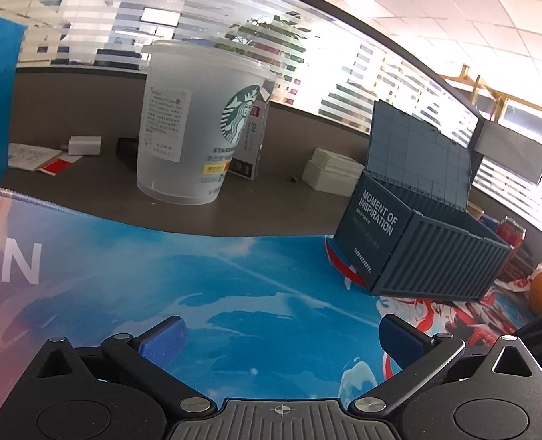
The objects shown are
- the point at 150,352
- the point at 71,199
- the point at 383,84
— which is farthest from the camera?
the point at 383,84

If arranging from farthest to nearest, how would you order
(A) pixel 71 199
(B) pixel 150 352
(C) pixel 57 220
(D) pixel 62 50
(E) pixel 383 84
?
1. (E) pixel 383 84
2. (D) pixel 62 50
3. (A) pixel 71 199
4. (C) pixel 57 220
5. (B) pixel 150 352

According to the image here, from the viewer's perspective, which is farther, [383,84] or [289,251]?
[383,84]

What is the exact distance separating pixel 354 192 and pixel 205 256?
19.6cm

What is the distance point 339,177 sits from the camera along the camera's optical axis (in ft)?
1.833

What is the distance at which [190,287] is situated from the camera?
0.218 m

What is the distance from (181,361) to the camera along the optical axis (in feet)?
0.512

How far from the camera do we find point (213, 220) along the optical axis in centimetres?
33.4

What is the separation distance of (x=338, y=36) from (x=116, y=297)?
1.858 feet

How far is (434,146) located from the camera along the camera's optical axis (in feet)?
1.242

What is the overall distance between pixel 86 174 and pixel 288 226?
28.0cm

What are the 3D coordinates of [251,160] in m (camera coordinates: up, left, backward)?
(0.095, 0.031, -0.472)

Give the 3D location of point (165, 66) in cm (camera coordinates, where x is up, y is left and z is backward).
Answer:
(16.0, 10.9, -26.6)

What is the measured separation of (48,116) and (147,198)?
26.0 cm

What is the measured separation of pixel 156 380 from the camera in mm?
67

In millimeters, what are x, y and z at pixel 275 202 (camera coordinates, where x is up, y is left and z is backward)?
(26, -7, -442)

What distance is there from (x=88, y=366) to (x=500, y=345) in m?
0.139

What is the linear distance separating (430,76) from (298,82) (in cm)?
36.1

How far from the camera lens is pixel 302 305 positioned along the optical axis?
0.240 m

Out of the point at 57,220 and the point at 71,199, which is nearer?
the point at 57,220

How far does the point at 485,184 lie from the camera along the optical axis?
2.446 ft

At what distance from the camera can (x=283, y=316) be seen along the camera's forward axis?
0.725 feet

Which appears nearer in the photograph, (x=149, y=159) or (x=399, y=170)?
(x=149, y=159)
